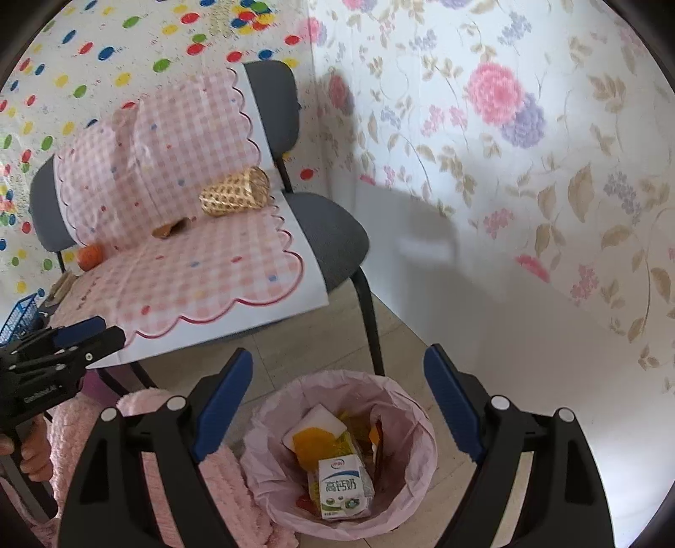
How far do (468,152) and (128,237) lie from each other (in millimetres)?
759

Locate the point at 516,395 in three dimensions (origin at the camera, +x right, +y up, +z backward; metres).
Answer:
(0.415, -0.256, -0.454)

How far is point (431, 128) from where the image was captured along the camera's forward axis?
0.42 meters

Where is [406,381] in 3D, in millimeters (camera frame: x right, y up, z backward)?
(196, -269, -670)

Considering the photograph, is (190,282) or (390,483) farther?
(390,483)

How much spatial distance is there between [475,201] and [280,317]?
38.5cm

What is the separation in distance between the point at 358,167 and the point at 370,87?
0.24 m

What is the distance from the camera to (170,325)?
0.868 ft

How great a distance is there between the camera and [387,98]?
0.47 metres

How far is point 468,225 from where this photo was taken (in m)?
0.45

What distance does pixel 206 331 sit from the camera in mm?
267

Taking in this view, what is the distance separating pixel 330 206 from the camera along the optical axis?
43.5cm

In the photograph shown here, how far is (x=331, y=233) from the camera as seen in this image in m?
0.36

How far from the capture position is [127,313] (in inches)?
10.64

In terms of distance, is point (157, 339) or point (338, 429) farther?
point (338, 429)

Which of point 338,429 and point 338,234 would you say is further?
point 338,429

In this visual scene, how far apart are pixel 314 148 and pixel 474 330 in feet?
2.48
